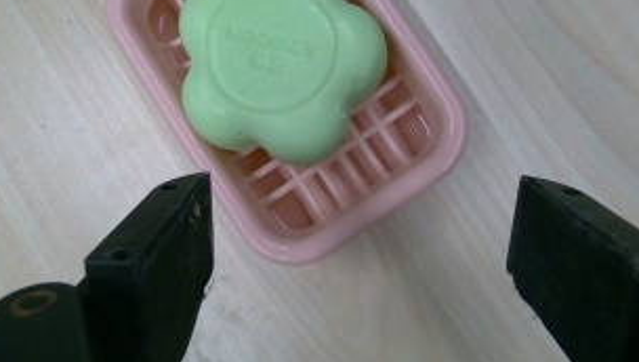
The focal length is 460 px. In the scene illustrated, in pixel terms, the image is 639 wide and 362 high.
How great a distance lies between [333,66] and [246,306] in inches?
4.04

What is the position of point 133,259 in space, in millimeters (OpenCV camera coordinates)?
(-26, 11, 63)

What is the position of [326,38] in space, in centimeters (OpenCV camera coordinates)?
(0.2, -4.1, 12.9)

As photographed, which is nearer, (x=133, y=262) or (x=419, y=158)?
(x=133, y=262)

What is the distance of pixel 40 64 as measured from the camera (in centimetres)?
19.1

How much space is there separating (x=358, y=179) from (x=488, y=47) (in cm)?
7.5

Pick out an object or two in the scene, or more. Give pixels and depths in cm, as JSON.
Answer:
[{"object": "pink soap dish", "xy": [425, 161], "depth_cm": 14.8}, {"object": "green flower-shaped soap", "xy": [282, 55], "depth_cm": 13.0}]

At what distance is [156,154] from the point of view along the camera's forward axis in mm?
186

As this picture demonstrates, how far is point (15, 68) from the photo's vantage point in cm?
19.2

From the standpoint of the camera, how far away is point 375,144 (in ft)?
0.547

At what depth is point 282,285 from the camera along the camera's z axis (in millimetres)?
181

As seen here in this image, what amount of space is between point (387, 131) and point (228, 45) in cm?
6.5

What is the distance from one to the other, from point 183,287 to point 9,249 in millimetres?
154

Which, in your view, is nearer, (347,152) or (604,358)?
(604,358)

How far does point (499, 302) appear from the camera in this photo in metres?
0.176

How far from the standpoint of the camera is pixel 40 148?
0.624ft

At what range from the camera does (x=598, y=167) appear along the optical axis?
0.175 metres

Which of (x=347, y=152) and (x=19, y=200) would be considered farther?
(x=19, y=200)
